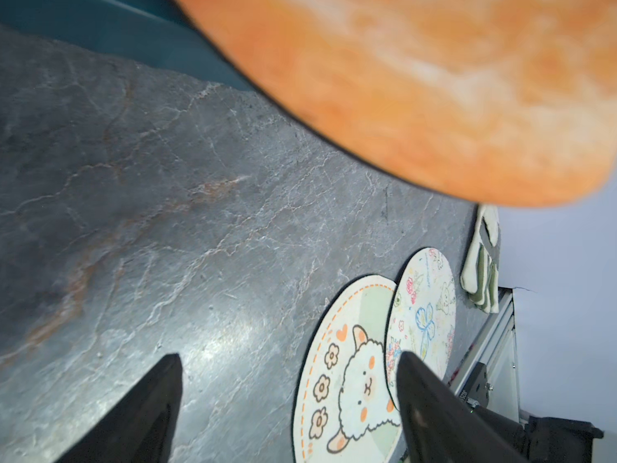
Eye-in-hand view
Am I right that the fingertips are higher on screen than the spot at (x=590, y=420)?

Yes.

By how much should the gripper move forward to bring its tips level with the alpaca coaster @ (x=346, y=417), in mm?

70 millimetres.

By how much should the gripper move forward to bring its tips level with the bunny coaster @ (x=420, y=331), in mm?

155 millimetres.

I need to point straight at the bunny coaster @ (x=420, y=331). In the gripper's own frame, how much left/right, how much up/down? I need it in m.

Right 0.155 metres, down 0.160 metres.

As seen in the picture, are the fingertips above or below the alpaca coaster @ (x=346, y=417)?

Above.

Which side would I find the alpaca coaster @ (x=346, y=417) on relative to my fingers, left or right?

Right.

